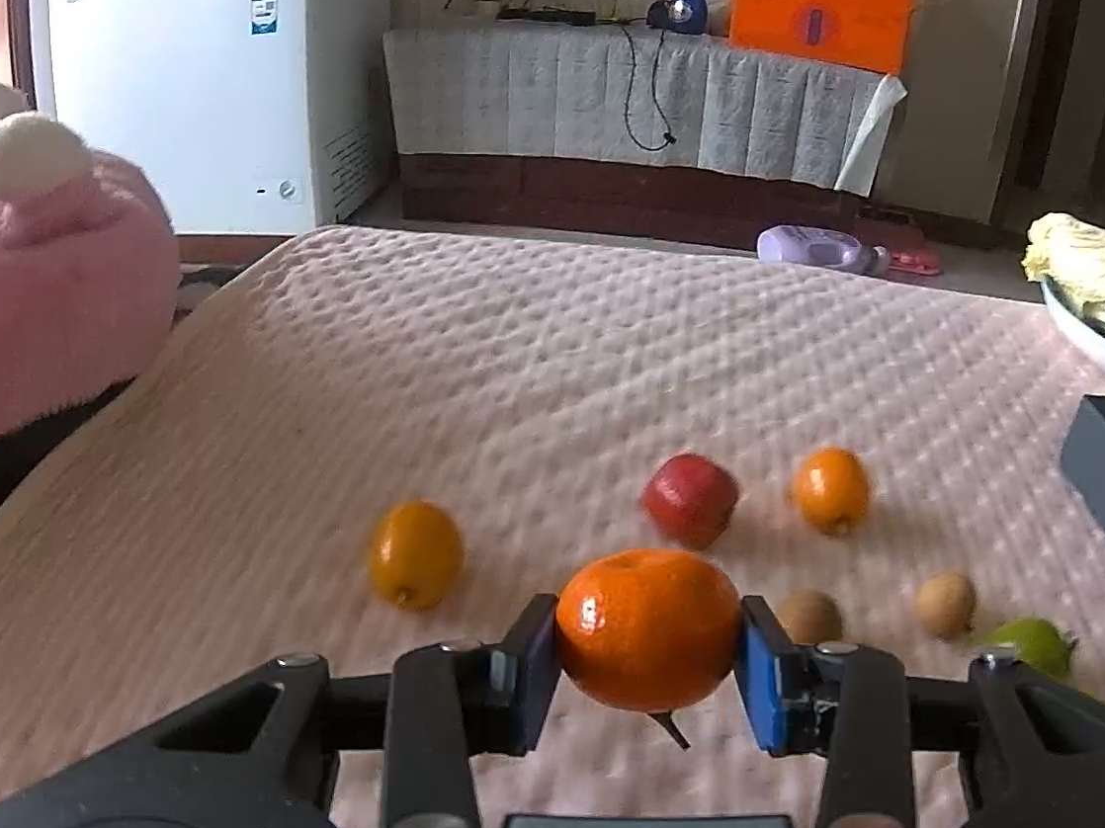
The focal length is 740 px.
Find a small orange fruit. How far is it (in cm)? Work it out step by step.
Location: (648, 621)
Endpoints: (648, 549), (648, 712)
Size in the image = 712 - 549 = 163 px
Physical size ≈ 3.0 cm
Distance = focal length * physical size / size in the image = 740 * 3.0 / 163 = 13.6 cm
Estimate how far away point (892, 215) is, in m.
1.986
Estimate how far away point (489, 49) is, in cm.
153.6
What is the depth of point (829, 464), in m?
0.289
